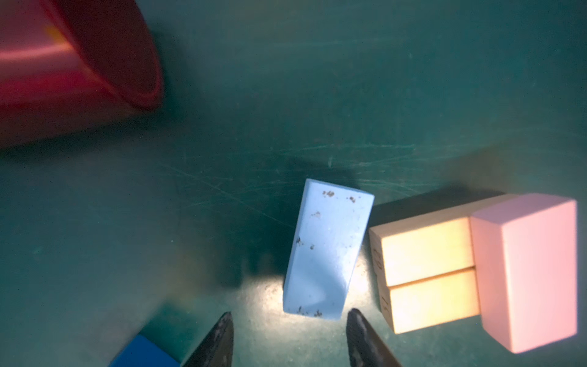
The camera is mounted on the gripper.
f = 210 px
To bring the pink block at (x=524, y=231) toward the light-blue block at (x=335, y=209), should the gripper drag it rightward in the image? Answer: no
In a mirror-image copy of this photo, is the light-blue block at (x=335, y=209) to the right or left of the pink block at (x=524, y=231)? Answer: right
